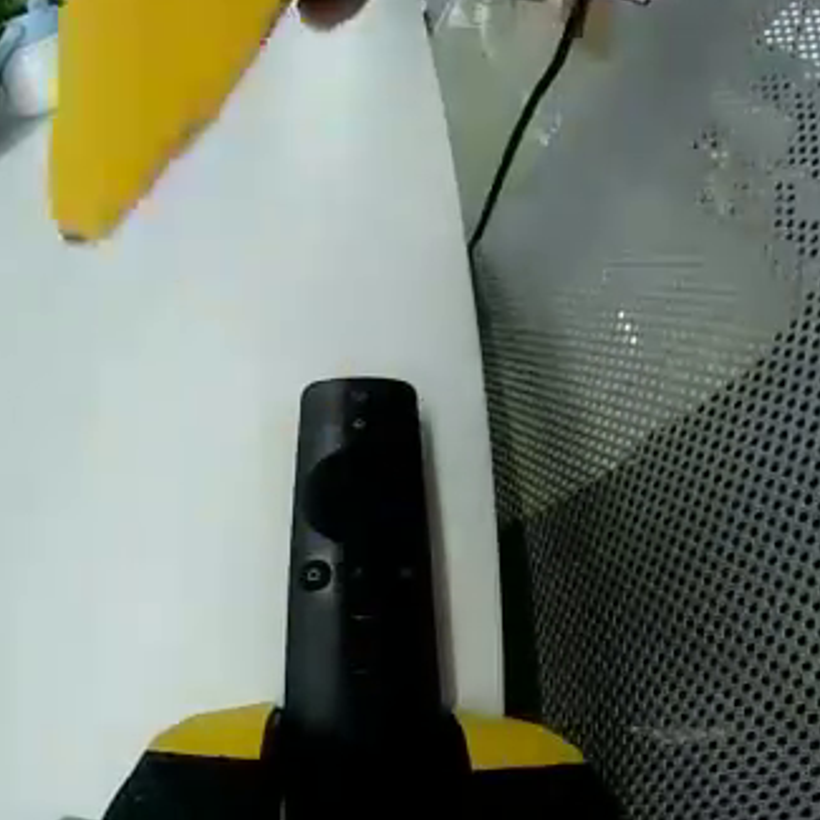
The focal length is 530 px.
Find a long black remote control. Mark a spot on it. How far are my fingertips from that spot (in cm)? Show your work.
Where the fingertips would meet: at (358, 649), depth: about 12.4 cm
Long black remote control: at (367, 753), depth: about 9.5 cm
Ahead = object depth - fingertip depth = 9.5 - 12.4 = -2.9 cm
Right of the fingertips: about 0.2 cm
Down from the fingertips: about 1.2 cm
Total distance = sqrt(ahead^2 + right^2 + down^2) = sqrt((-2.9)^2 + 0.2^2 + 1.2^2) = 3.1 cm
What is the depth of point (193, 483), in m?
0.167
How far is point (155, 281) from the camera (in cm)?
23.0
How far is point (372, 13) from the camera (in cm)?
69.9
